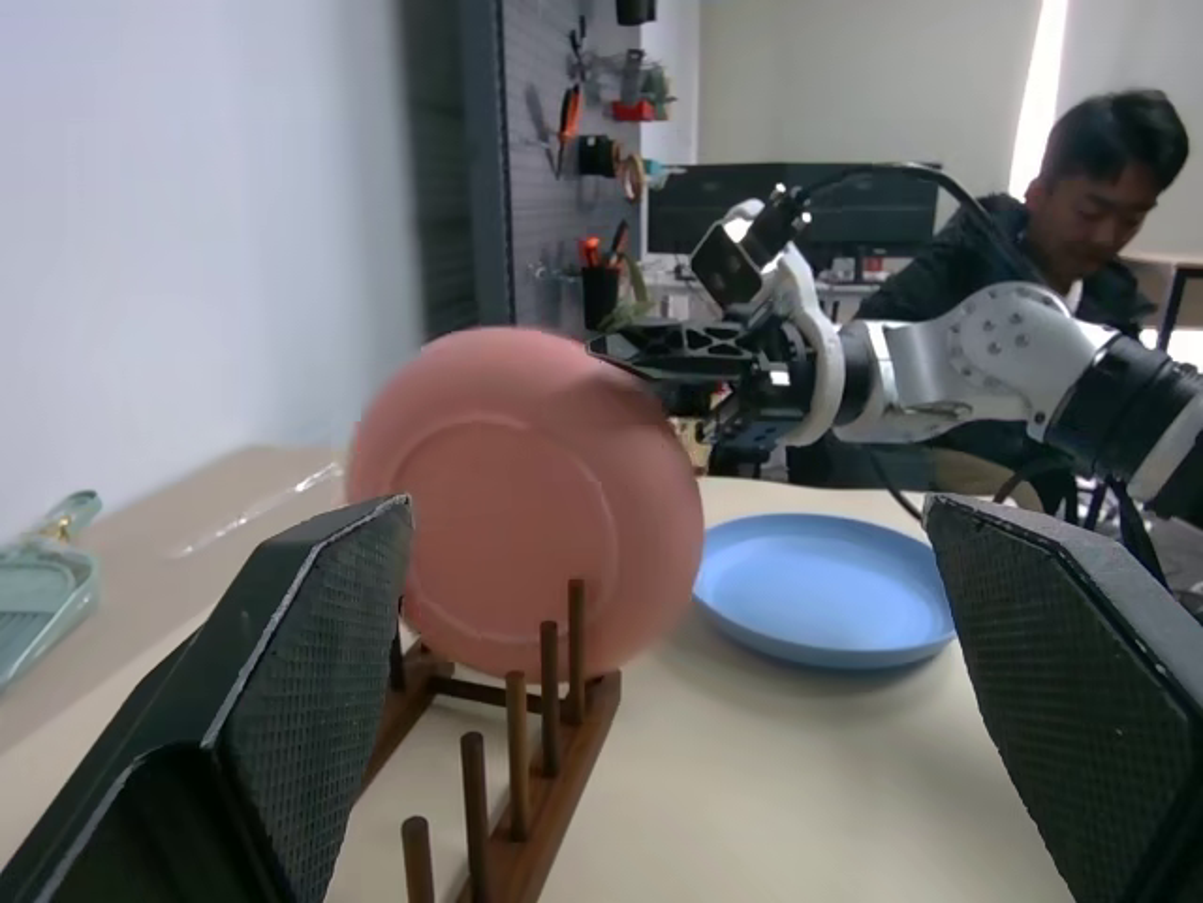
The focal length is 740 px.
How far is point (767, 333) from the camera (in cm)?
36.2
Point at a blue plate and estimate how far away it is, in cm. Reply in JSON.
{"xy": [816, 591], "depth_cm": 51.8}
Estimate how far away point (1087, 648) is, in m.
0.07
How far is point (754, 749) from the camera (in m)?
0.37
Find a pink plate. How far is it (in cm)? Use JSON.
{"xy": [546, 471], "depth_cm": 33.0}
